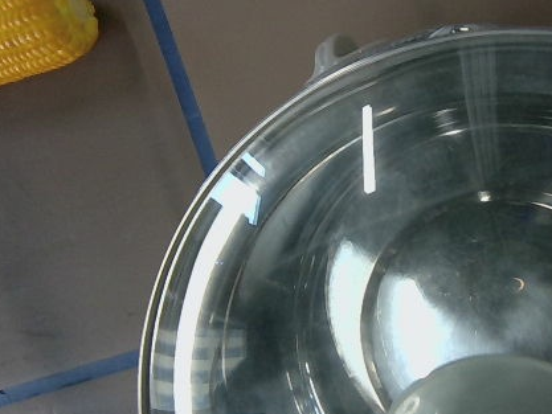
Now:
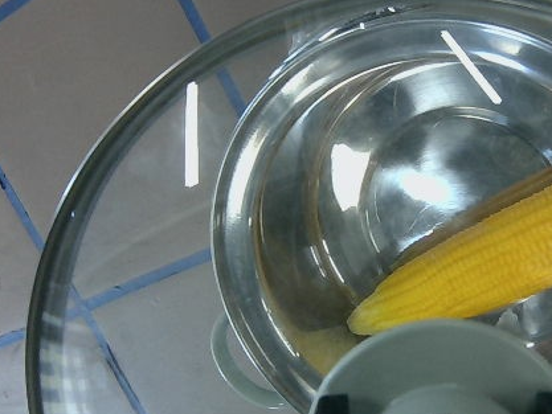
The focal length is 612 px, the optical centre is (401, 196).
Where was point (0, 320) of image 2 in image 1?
out of view
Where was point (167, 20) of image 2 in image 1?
[134, 50]
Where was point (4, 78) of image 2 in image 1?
out of view
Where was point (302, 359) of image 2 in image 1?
out of view
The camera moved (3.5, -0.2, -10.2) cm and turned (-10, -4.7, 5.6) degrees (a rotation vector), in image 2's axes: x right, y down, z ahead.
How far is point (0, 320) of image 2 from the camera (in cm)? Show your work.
Same point in image 1: out of view, so can't triangulate
Estimated depth: about 57.8 cm
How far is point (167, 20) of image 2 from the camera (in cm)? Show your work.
Same point in image 1: (134, 50)
Lens distortion: small
With the camera's turn undone = (134, 50) rotated by (10, 4.7, -5.6) degrees = (161, -36)
Parallax in y = -36 - 20 = -56 px
Pixels from centre = -36 - 196 = -232 px
Depth = (focal length * move down - pixels from centre * move ahead) / parallax = (612 * (-0.2) - (-232) * (-10.2)) / (-56) = (-122.4 - 2366.4) / (-56) = -2488.8 / (-56) = 44.4 cm
